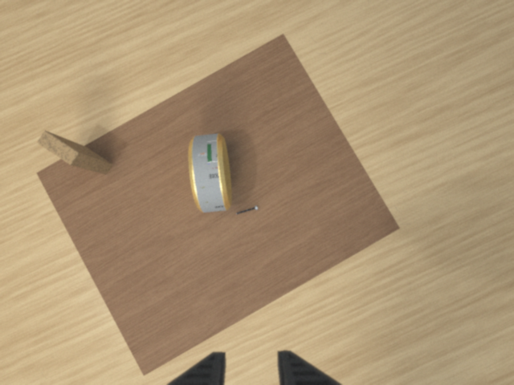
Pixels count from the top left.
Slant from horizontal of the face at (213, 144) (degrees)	36
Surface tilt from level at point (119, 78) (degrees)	0
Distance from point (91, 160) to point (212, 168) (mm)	140
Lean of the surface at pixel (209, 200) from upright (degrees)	40
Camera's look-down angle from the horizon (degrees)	86
